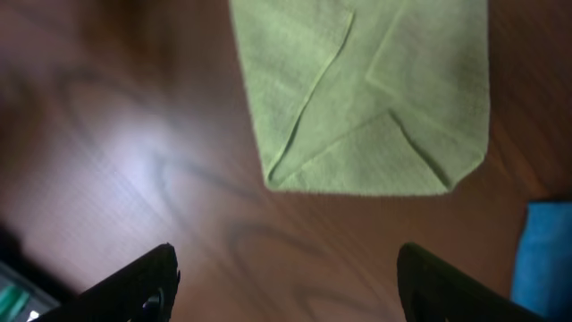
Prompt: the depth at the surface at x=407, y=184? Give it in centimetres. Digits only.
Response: 27.5

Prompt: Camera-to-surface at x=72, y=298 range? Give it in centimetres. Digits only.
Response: 29.6

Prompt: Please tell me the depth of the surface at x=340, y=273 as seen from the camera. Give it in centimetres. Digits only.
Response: 29.6

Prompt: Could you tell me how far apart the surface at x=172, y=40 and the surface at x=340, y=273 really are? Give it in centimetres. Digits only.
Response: 27.0

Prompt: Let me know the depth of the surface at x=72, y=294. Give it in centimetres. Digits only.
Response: 29.6

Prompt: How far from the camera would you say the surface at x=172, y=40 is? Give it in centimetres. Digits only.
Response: 24.7

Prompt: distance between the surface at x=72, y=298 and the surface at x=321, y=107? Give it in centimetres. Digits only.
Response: 31.7

